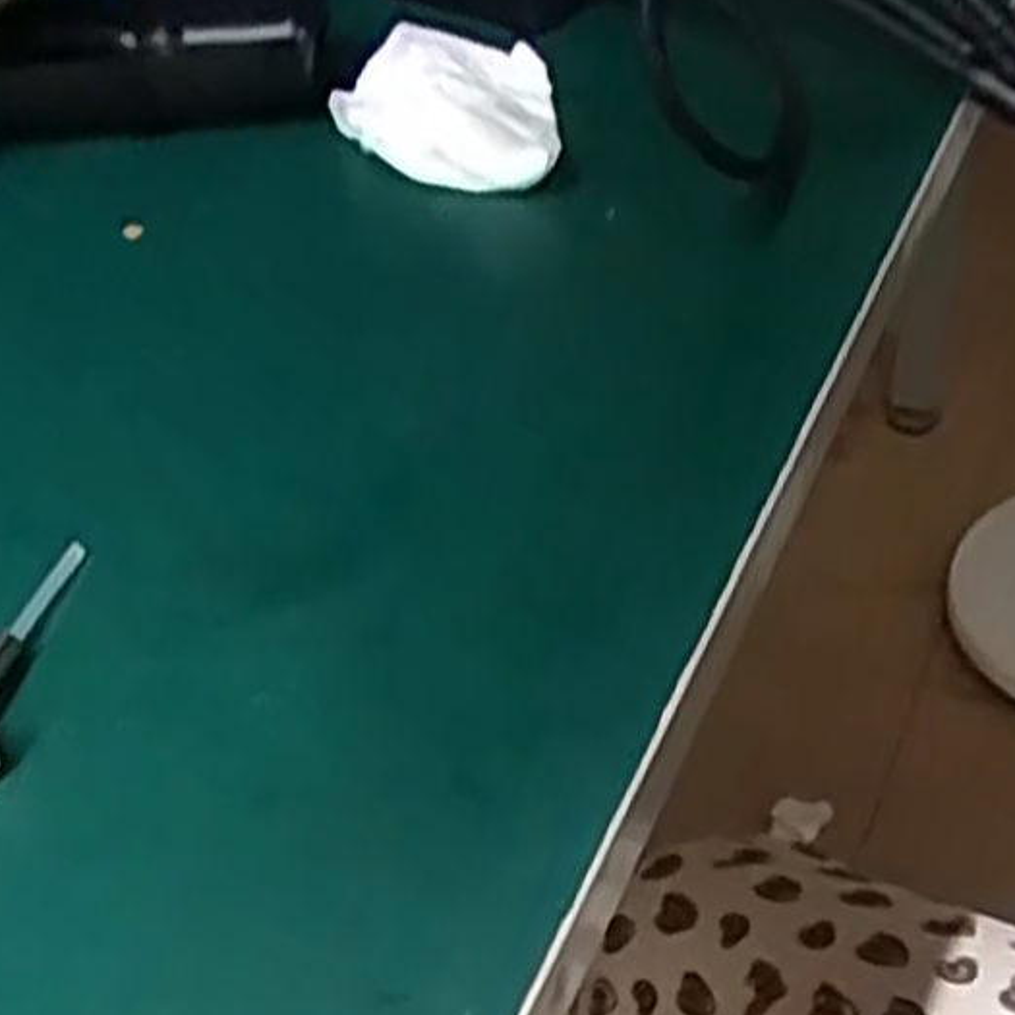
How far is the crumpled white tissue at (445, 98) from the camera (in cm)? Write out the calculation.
Edges: (328, 108), (555, 108)
Actual size ≈ 6.5 cm
Apparent size = 555 - 328 = 227 px
Focal length ≈ 1510 px
Distance from the camera = focal length × actual size / apparent size = 1510 × 6.5 / 227 = 43.2 cm
